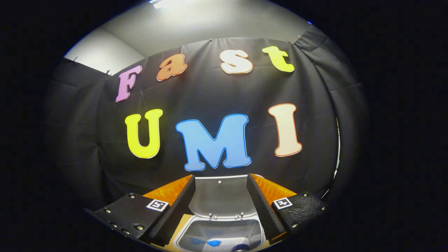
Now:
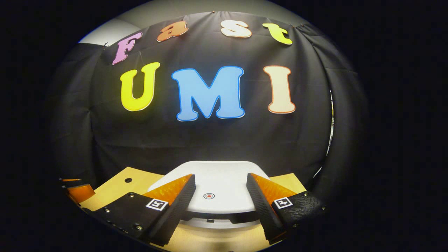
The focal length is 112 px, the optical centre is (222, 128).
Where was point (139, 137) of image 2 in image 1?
[149, 180]
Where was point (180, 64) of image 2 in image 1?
[183, 111]
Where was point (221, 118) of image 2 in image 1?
[228, 168]
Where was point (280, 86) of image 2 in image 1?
[286, 128]
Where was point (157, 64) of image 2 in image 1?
[160, 112]
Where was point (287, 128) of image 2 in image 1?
[295, 168]
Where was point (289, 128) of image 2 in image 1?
[297, 166]
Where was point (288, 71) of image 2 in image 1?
[293, 108]
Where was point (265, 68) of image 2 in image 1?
[270, 110]
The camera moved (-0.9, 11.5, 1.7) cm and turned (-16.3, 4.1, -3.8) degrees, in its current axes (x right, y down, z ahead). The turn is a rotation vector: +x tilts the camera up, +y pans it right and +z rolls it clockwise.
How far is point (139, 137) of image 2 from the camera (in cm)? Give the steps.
Match in image 1: (149, 180)
Lens distortion: too large to triangulate
Depth ≈ 51.9 cm
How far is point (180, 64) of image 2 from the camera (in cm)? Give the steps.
Match in image 1: (183, 111)
Lens distortion: too large to triangulate
Depth ≈ 42.8 cm
